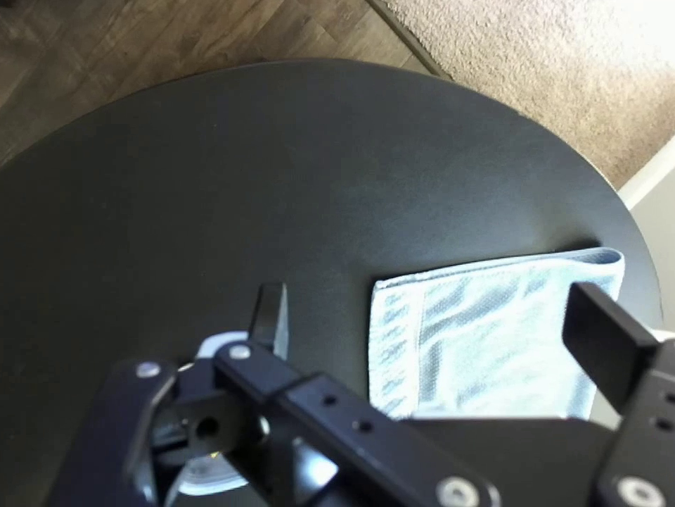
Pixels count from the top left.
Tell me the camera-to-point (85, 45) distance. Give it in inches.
44.6 inches

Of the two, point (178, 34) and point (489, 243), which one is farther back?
point (178, 34)

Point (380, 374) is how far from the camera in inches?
25.3 inches

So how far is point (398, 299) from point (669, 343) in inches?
19.7 inches

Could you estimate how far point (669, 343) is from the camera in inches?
4.8 inches

